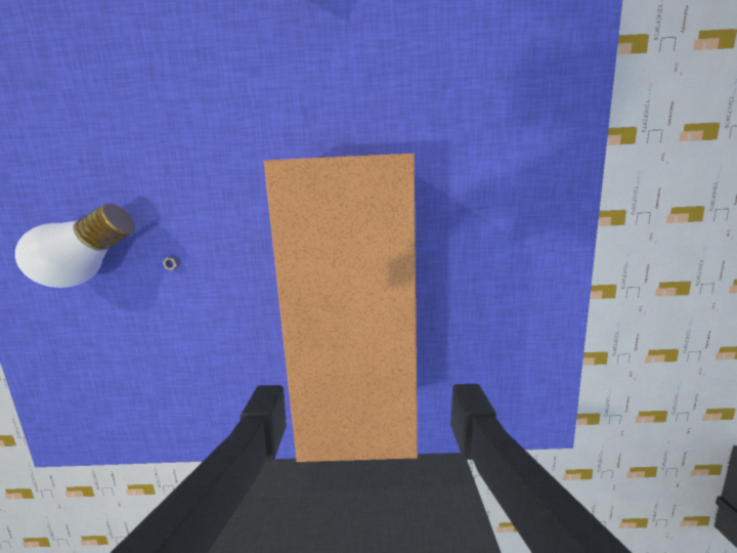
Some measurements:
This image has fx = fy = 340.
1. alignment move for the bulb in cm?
left by 20.6; up by 2.8
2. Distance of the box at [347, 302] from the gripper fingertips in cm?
9.8
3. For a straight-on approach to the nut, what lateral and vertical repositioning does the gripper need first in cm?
left by 16.2; up by 0.7
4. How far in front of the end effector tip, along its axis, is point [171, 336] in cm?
17.9
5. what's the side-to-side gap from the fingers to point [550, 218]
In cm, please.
right by 14.4
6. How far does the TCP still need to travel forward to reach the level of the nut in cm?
17.7
